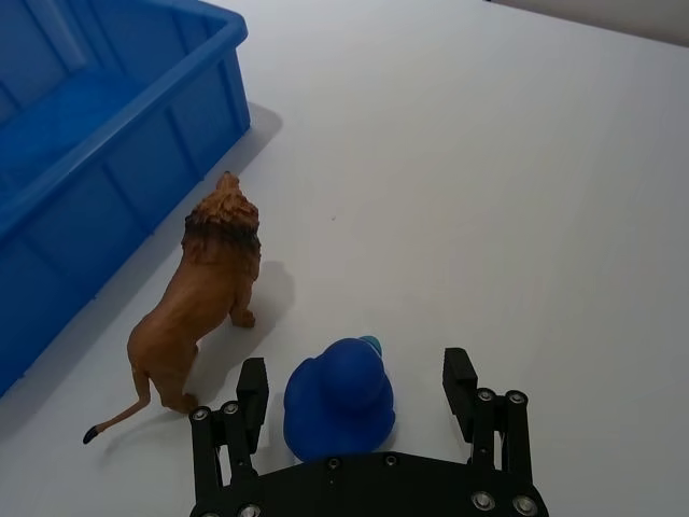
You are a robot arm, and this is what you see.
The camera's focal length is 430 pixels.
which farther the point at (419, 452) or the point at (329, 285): The point at (329, 285)
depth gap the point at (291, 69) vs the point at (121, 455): 15.2 cm
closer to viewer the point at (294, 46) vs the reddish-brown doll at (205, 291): The reddish-brown doll at (205, 291)
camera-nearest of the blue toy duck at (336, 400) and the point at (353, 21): The blue toy duck at (336, 400)
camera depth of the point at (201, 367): 20.1 cm
